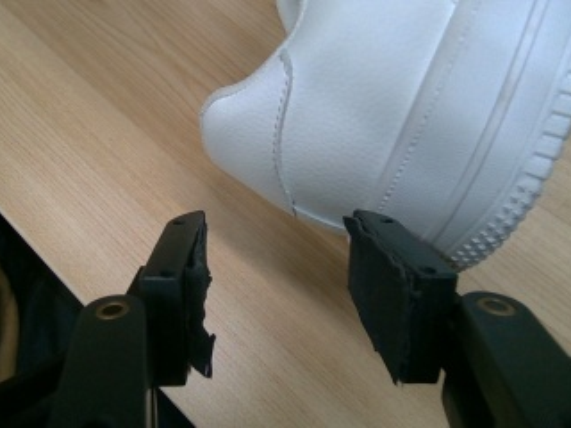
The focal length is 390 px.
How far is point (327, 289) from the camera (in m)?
0.173
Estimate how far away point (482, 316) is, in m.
0.063
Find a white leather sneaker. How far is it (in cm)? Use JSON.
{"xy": [400, 116], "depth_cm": 10.5}
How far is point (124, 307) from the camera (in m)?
0.068
